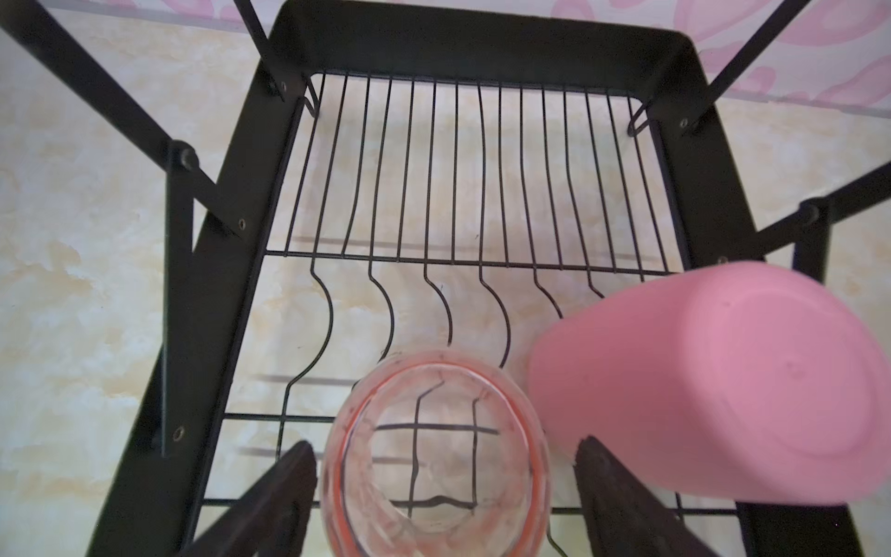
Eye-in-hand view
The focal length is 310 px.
Q1. If the wrist turned the camera away from the pink cup at pixel column 722, row 372, would it be turning left or right?
a) right b) left
A1. b

Q2. Pulling the pink cup at pixel column 722, row 372 to centre it in the picture: is the trailing edge its right or left side?
a) right b) left
A2. a

